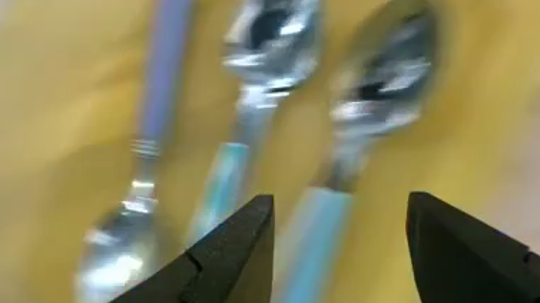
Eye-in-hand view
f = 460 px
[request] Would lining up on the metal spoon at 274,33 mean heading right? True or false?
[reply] false
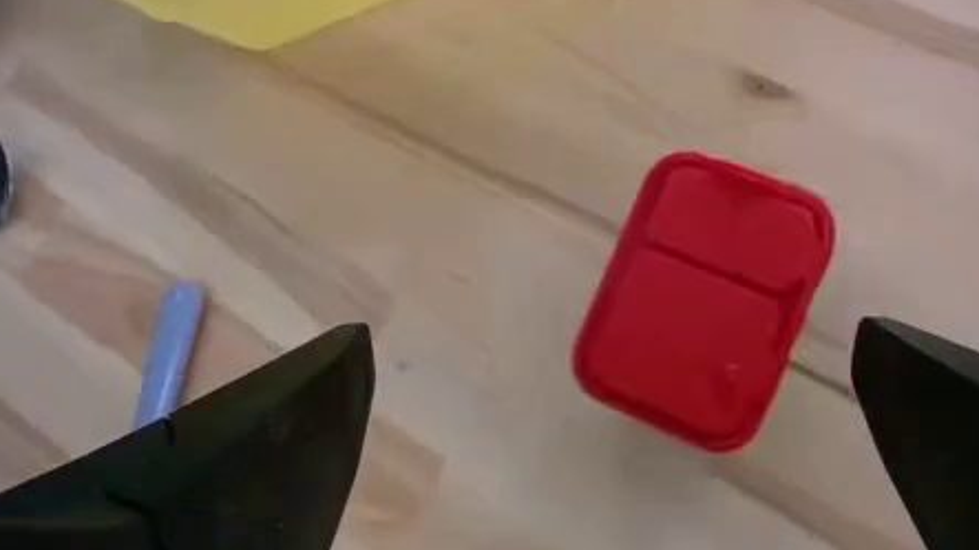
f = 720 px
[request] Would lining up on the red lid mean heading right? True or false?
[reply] true
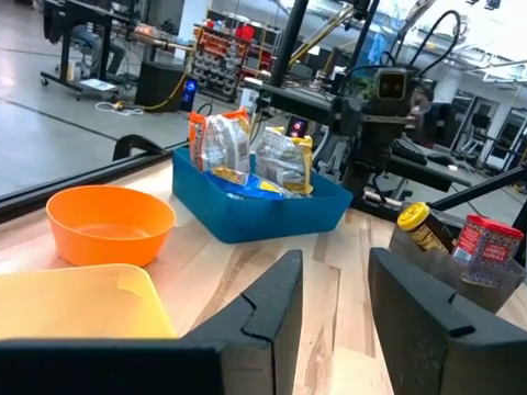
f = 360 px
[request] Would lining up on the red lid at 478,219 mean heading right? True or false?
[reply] true
